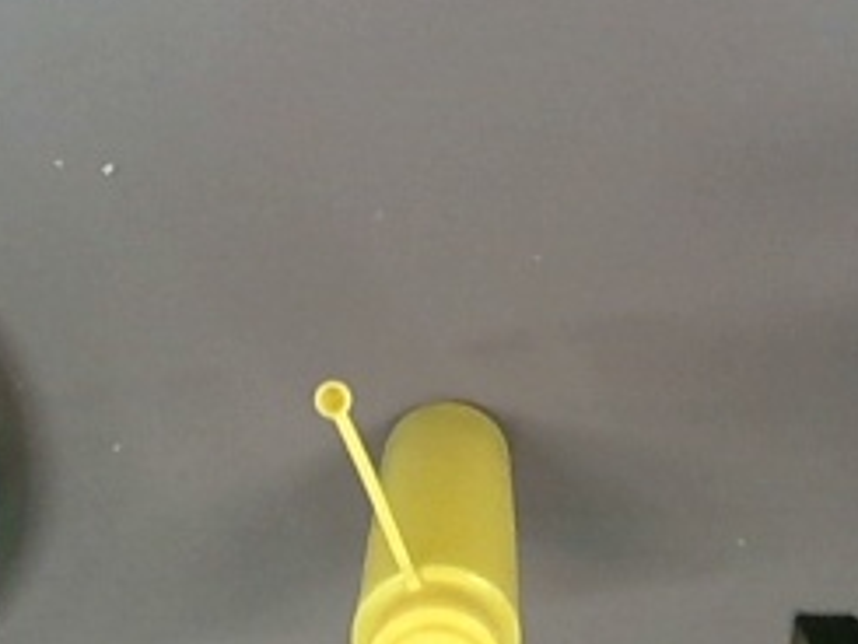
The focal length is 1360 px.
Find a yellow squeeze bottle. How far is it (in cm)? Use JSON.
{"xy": [436, 614], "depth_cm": 36.9}
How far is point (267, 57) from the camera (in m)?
0.490
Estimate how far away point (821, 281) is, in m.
0.503
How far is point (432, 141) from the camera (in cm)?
49.5
